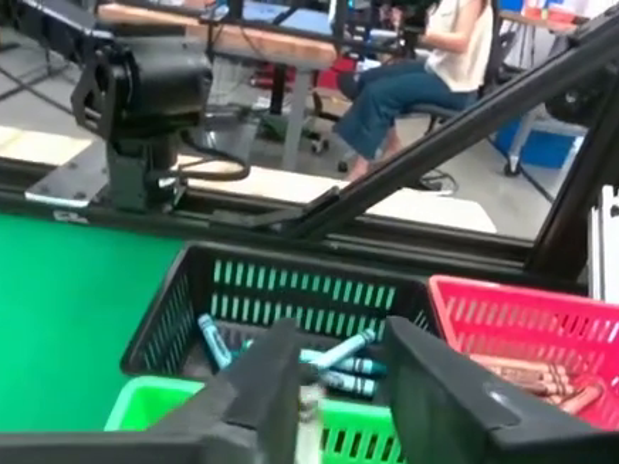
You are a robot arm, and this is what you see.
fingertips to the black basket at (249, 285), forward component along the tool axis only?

approximately 169 millimeters

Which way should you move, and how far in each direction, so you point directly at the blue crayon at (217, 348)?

left: 58 millimeters and down: 86 millimeters

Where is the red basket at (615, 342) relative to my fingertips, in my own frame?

right: 197 millimeters, down: 98 millimeters and forward: 167 millimeters

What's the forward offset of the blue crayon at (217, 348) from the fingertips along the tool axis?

approximately 140 millimeters

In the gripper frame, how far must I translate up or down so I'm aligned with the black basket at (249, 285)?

down: 58 millimeters

